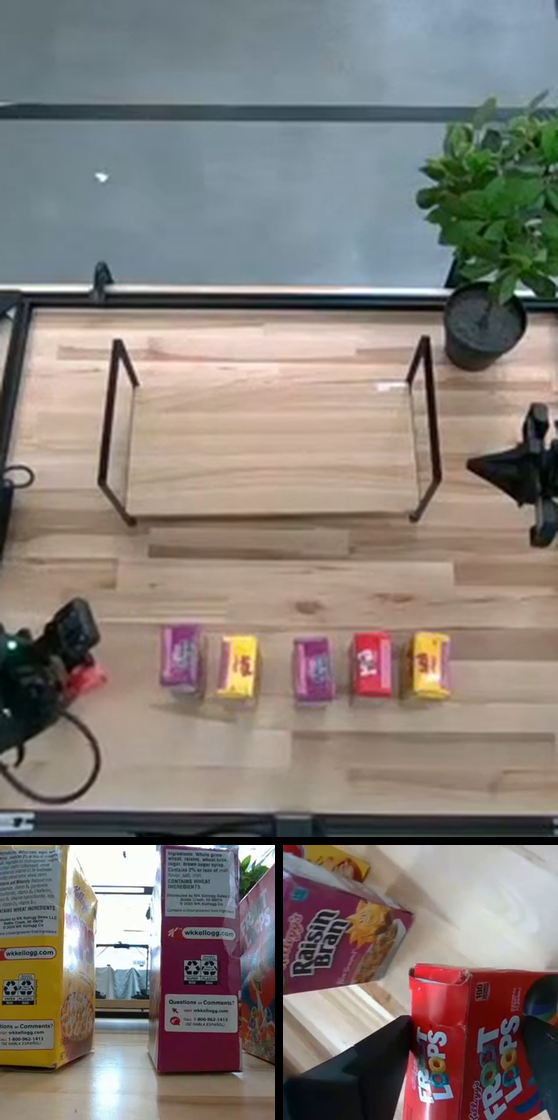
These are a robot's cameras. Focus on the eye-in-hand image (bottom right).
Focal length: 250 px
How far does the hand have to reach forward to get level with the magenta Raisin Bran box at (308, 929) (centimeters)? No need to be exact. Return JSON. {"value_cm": 4}
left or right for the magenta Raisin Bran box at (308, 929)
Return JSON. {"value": "left"}
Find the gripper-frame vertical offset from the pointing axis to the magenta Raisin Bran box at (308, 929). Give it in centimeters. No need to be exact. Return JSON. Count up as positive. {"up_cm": 4}
